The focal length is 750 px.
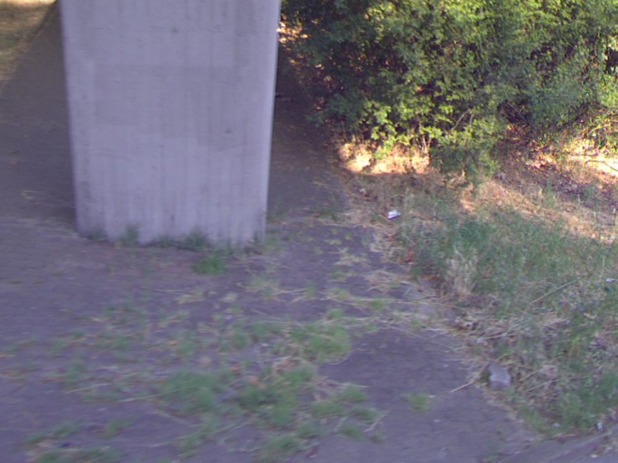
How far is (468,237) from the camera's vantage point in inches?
255

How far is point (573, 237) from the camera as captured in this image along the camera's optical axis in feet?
23.8

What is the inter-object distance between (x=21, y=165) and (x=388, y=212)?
3385 millimetres

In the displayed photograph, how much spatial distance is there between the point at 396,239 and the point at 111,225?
2.50 m

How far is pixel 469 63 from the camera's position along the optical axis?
26.6 feet

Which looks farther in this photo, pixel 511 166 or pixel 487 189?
pixel 511 166

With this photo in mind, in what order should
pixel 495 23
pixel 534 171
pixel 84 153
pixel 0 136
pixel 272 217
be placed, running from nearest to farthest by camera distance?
1. pixel 84 153
2. pixel 272 217
3. pixel 0 136
4. pixel 495 23
5. pixel 534 171

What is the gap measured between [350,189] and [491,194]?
177cm

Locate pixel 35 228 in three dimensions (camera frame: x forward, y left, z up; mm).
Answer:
(5761, 2008, 36)

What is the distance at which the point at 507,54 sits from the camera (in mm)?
8333

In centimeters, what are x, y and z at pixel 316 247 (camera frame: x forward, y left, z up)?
(629, -7, -12)

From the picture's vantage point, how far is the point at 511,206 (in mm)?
8288

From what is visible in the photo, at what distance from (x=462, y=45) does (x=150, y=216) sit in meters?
4.51

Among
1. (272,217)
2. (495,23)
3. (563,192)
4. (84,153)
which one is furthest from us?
(563,192)

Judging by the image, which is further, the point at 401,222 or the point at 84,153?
the point at 401,222

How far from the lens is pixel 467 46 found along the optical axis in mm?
8317

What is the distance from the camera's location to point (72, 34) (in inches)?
193

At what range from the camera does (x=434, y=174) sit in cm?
875

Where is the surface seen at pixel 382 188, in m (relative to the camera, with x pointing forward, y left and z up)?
(7.92, -0.79, 0.43)

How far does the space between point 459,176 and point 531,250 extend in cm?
161

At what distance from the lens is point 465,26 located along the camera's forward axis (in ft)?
25.0

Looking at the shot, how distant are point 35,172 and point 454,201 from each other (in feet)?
13.6

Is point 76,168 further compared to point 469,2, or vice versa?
point 469,2
